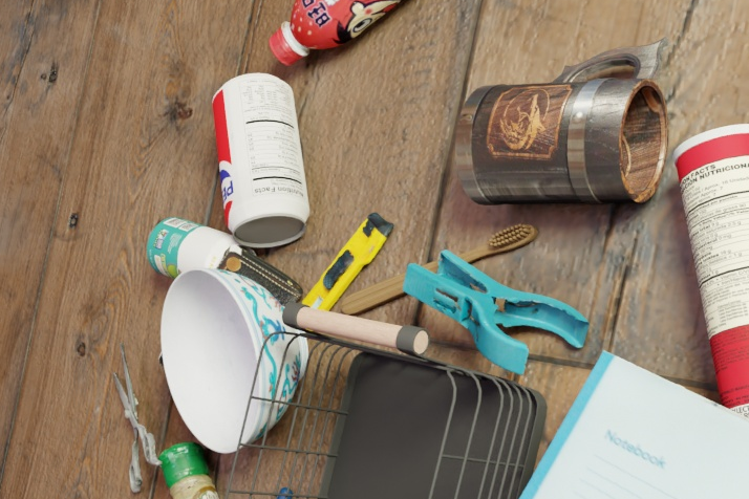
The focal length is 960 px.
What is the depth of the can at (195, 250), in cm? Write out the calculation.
Edges: (148, 261), (240, 246)
True span across the line of sight ≈ 8.3 cm
Span in the image = √((240 - 148)² + (261 - 246)²) = 93 px
Distance = focal length × true span / span in the image = 960 × 8.3 / 93 = 85.7 cm
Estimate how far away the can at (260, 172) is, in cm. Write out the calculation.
Edges: (248, 73), (272, 248)
True span across the line of sight ≈ 14.9 cm
Span in the image = √((272 - 248)² + (248 - 73)²) = 177 px
Distance = focal length × true span / span in the image = 960 × 14.9 / 177 = 80.8 cm
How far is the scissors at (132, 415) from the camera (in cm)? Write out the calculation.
Edges: (119, 347), (140, 490)
True span across the line of sight ≈ 13.3 cm
Span in the image = √((140 - 119)² + (490 - 347)²) = 145 px
Distance = focal length × true span / span in the image = 960 × 13.3 / 145 = 88.1 cm
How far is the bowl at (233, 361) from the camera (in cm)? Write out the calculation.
Edges: (229, 271), (229, 453)
True span across the line of sight ≈ 14.3 cm
Span in the image = 453 - 271 = 182 px
Distance = focal length × true span / span in the image = 960 × 14.3 / 182 = 75.4 cm
